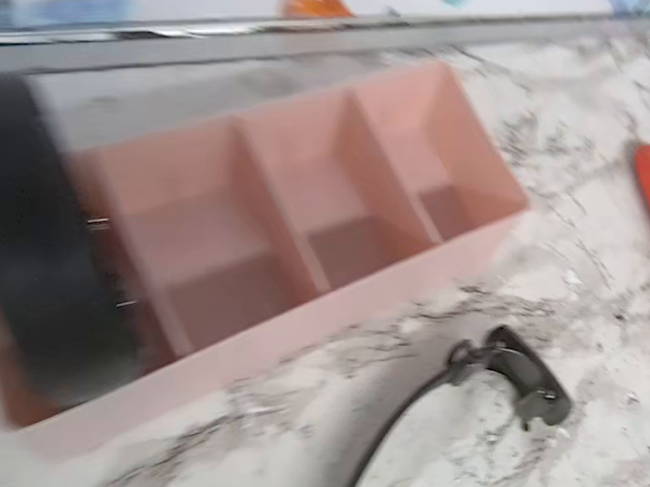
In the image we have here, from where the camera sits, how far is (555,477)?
0.362m

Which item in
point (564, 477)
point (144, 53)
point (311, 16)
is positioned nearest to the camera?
point (564, 477)

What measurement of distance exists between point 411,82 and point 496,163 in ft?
0.250

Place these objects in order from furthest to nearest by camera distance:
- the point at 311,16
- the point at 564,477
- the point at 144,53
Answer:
the point at 311,16
the point at 144,53
the point at 564,477

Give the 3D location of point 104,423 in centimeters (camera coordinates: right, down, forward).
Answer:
(-9.9, 8.1, 32.3)

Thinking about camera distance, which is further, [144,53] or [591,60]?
[591,60]

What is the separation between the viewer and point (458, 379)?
379 millimetres

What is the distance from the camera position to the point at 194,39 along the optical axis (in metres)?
0.478

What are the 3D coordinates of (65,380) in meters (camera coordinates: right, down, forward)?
(-0.092, 0.049, 0.258)

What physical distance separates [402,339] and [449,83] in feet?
0.527

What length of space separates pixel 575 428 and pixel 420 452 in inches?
4.26

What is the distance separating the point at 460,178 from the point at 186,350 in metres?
0.206

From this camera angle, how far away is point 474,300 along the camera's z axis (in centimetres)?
40.8

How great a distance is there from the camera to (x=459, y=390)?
14.92 inches

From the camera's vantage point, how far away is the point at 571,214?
0.452m

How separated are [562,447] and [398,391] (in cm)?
11.4

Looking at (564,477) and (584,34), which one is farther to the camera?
(584,34)

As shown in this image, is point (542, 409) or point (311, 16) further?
point (311, 16)

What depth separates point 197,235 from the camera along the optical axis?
39.5 centimetres

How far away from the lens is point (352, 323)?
388 millimetres

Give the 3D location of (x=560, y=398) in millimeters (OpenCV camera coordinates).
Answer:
(149, 92, 361)

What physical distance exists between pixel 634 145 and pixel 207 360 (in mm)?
391

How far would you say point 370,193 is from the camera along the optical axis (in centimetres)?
40.4
